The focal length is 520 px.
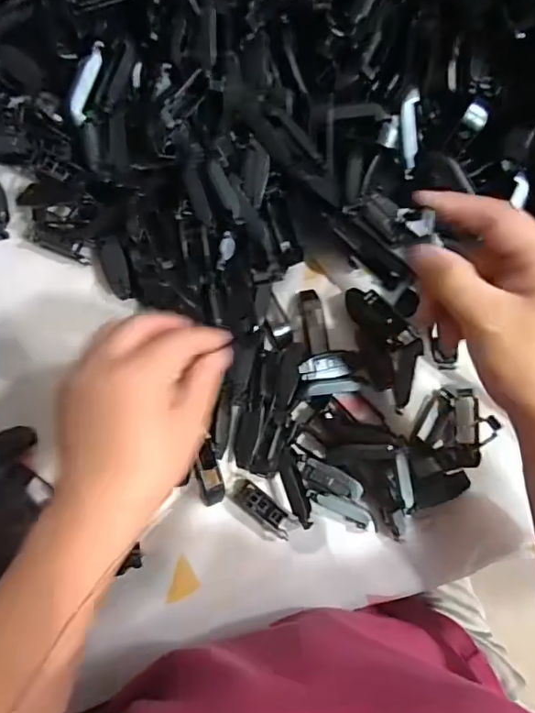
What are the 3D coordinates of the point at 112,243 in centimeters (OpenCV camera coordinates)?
(-11.2, -8.1, 37.5)

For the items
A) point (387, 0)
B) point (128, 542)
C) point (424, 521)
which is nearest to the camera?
point (128, 542)

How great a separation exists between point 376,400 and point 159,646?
22.7 centimetres

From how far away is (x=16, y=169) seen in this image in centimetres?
39.7

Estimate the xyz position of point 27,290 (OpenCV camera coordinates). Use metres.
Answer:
(-0.178, -0.049, 0.382)

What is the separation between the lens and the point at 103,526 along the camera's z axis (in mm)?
247

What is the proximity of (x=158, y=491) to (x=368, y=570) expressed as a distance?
0.186 meters

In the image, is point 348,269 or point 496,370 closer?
point 496,370

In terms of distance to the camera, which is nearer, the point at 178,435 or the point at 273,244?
the point at 178,435

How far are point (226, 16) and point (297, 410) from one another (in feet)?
0.855

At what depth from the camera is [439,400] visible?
0.394m

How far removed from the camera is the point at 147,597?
349 mm

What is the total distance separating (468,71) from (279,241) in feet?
0.519

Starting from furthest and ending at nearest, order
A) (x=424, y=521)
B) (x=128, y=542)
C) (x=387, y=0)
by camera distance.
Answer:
(x=424, y=521)
(x=387, y=0)
(x=128, y=542)

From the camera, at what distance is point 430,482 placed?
15.11 inches

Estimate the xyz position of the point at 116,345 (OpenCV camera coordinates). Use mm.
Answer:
(-77, -6, 263)

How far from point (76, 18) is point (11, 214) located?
138mm

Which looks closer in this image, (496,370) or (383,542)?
(496,370)

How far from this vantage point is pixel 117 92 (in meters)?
0.353

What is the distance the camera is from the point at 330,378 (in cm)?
37.8

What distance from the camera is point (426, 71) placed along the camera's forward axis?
0.354 m

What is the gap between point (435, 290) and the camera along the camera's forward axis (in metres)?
0.271

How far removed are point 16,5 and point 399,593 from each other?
1.606ft
